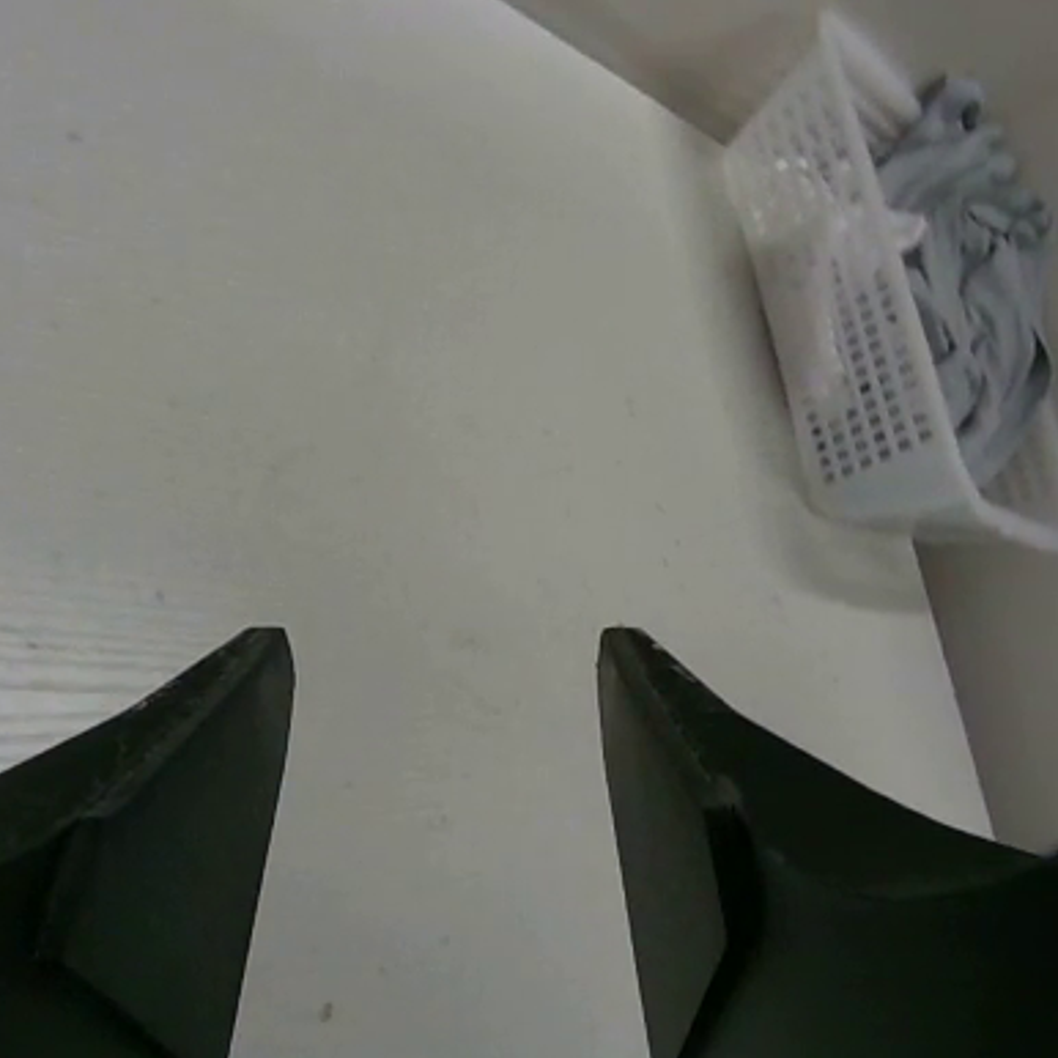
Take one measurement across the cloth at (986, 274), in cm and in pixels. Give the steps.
Real size: about 25.3 cm
Edges: (934, 90), (1030, 424)
Size in pixels = sqrt((1030 - 934)^2 + (424 - 90)^2) = 348 px
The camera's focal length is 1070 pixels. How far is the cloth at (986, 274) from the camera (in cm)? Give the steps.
Depth = focal length * real size / size in pixels = 1070 * 25.3 / 348 = 77.8 cm
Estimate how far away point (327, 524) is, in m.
0.385
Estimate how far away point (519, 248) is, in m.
0.528
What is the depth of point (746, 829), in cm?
7.7
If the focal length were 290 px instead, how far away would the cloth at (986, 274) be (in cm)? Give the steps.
Depth = focal length * real size / size in pixels = 290 * 25.3 / 348 = 21.1 cm
